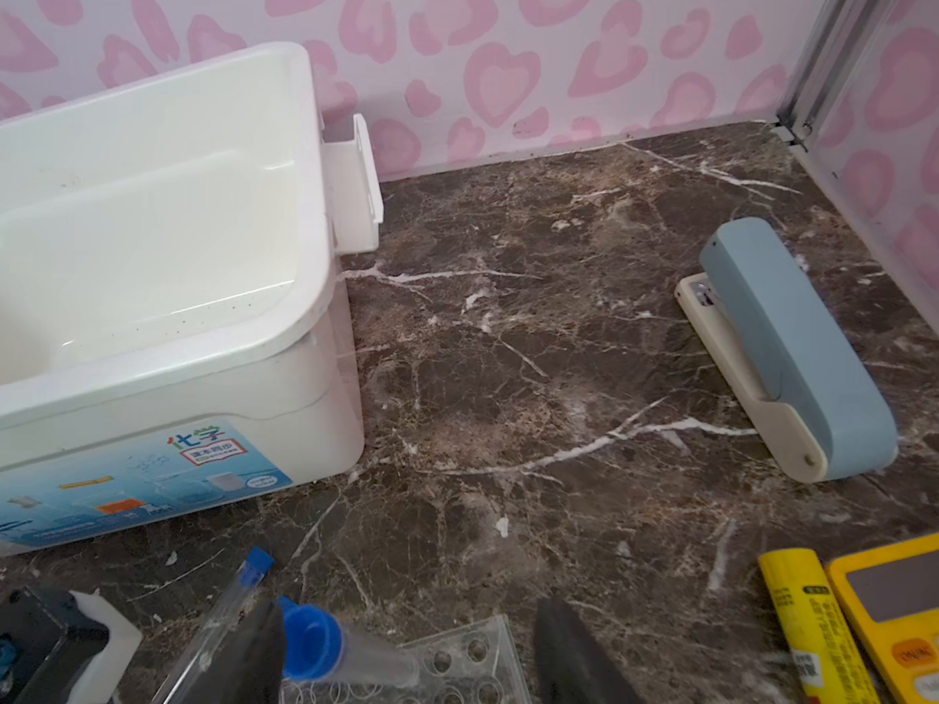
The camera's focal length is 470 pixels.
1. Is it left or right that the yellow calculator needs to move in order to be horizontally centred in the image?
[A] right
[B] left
B
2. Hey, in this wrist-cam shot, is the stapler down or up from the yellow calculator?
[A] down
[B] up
B
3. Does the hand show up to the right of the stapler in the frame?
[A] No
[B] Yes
A
